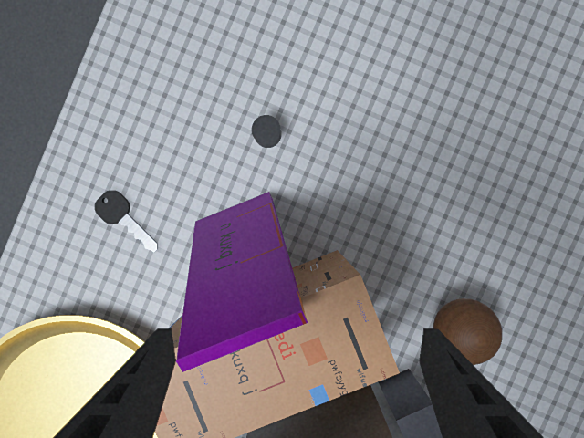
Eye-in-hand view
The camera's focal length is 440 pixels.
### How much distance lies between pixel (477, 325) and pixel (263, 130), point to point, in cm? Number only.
18.4

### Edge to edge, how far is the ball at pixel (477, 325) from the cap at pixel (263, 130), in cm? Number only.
15.8

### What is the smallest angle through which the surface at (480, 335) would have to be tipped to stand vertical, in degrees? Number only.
81

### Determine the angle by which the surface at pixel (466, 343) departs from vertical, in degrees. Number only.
68

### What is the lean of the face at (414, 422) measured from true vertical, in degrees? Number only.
90

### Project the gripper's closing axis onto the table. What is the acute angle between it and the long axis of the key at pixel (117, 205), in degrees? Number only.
45

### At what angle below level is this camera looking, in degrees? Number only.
88

